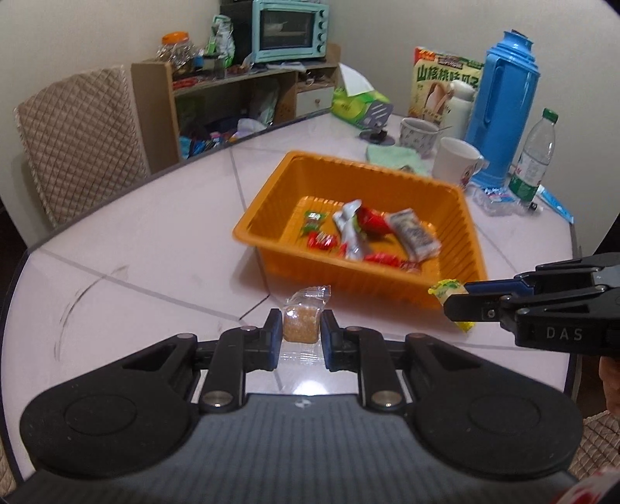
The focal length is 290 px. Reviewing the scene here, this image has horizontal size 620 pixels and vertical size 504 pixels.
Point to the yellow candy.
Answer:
(446, 289)

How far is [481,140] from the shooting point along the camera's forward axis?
0.497m

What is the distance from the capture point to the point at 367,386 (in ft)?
0.213

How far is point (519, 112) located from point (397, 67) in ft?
2.883

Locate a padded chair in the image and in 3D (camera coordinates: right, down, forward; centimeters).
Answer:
[78,140], at (-77.4, -36.2, 72.3)

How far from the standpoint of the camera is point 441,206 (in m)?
0.406

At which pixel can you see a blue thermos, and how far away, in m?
[504,113], 0.431 m

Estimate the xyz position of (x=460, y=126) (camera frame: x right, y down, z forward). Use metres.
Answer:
(0.377, -0.284, 0.578)

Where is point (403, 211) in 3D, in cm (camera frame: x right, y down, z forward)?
(15.0, -5.1, 41.1)

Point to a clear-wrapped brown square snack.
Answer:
[300,324]

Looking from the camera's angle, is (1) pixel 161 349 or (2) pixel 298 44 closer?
(1) pixel 161 349

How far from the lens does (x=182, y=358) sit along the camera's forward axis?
77 millimetres

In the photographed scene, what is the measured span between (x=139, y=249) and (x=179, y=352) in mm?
337

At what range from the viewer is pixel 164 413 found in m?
0.052

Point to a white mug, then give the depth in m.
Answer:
[455, 163], 0.457 m

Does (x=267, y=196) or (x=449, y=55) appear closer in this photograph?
(x=267, y=196)

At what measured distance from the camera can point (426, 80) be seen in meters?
0.602

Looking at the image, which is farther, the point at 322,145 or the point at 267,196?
the point at 322,145

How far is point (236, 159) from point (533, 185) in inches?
23.31

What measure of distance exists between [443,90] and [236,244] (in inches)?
25.37

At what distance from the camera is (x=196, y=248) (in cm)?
36.6

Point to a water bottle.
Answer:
(535, 155)

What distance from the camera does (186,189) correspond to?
462mm
